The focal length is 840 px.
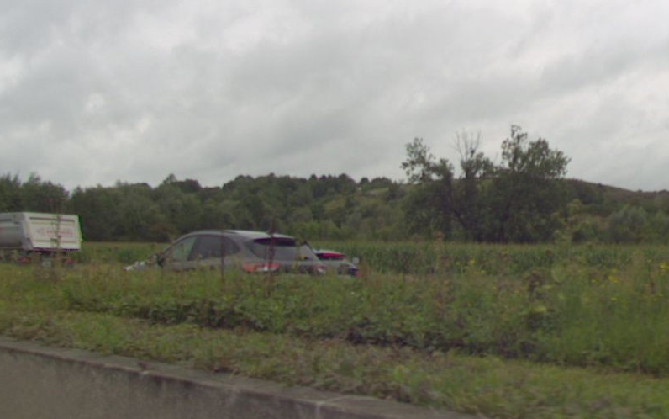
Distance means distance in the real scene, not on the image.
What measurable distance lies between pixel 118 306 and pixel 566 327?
4.03m

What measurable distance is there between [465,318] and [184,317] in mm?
2516

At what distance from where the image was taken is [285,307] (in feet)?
19.6

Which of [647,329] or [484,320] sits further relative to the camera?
[484,320]

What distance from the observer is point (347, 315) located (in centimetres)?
566

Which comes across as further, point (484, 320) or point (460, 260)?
point (460, 260)

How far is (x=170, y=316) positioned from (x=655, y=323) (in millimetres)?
3690

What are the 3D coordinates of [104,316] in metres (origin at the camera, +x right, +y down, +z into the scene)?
(-1.80, 0.83, 6.87)

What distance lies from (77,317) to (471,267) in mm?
3172

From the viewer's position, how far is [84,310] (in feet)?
24.9

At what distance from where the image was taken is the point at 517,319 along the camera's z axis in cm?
453

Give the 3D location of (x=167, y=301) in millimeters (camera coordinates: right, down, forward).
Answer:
(-1281, 709, 6735)

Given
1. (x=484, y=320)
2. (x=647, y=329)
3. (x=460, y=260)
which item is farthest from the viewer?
(x=460, y=260)

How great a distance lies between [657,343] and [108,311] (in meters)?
4.86

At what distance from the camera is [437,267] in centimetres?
573

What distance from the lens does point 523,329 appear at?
15.0 ft

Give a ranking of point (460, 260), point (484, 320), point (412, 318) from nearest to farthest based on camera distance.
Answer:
point (484, 320) → point (412, 318) → point (460, 260)

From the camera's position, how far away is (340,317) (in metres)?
5.64

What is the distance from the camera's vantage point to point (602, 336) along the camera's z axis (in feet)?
13.2

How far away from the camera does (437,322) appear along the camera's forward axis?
5.26 meters

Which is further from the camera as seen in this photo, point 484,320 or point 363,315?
point 363,315

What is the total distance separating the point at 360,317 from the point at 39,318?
3161mm

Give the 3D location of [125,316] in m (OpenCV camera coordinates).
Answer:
(-1.66, 0.85, 6.99)
